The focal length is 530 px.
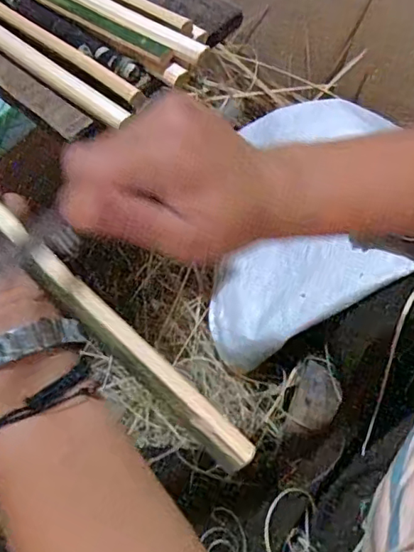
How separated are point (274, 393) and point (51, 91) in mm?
412

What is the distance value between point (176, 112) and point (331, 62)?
2.266 ft

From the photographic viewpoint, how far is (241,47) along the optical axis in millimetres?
762

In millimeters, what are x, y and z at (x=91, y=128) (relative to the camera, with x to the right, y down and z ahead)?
(-91, -117, 408)

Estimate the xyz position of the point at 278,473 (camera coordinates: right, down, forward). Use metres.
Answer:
(0.073, 0.201, 0.567)

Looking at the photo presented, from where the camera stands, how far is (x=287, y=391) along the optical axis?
62.6cm

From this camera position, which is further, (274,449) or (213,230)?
(274,449)

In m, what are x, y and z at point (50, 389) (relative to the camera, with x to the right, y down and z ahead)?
(-0.069, 0.050, 0.234)

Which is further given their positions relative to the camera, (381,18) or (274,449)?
(381,18)

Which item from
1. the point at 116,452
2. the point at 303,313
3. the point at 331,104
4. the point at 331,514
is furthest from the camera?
the point at 331,104

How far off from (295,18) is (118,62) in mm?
484

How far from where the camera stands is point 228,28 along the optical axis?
0.475 metres

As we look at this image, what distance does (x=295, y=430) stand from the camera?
1.939 ft

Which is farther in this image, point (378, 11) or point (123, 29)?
point (378, 11)

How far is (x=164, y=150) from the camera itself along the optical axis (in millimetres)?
228

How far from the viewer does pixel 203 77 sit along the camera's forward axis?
76.7cm

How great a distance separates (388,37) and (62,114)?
57.4 cm

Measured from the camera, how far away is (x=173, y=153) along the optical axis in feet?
0.752

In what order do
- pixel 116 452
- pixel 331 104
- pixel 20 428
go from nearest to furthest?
pixel 20 428 < pixel 116 452 < pixel 331 104

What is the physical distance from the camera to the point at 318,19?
789mm

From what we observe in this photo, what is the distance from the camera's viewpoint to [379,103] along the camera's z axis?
0.871 metres

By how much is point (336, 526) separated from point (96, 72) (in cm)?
39.5

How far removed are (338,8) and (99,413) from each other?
2.403ft
